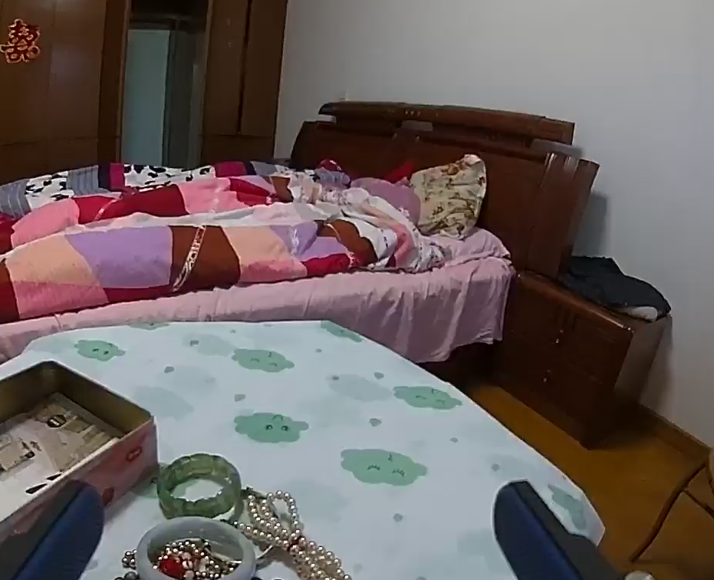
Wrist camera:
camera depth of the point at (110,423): 35.3 cm
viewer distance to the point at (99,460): 26.5 cm
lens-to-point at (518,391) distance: 168.5 cm
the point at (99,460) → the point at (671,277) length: 187.1 cm
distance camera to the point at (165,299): 101.7 cm
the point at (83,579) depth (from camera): 21.1 cm
